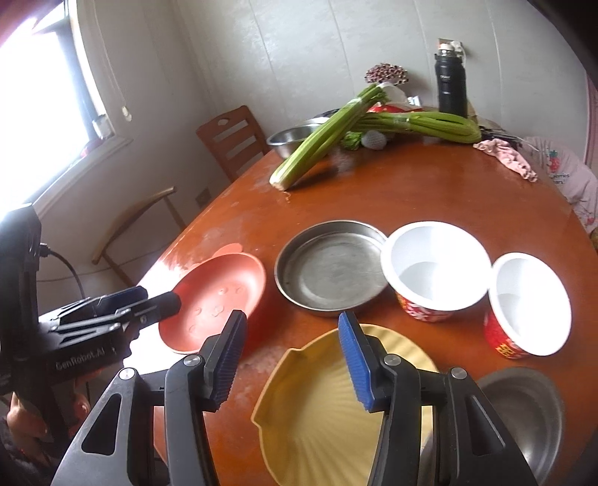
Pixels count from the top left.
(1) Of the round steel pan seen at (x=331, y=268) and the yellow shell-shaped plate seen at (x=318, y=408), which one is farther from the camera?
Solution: the round steel pan
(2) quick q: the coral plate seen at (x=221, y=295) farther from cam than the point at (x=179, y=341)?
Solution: yes
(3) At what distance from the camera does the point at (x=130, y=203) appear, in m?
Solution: 0.843 m
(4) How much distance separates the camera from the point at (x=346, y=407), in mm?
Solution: 157 mm
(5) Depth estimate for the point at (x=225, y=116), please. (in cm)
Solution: 104.6 cm
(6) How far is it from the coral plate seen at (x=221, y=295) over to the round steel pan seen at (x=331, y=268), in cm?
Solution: 14.4 cm
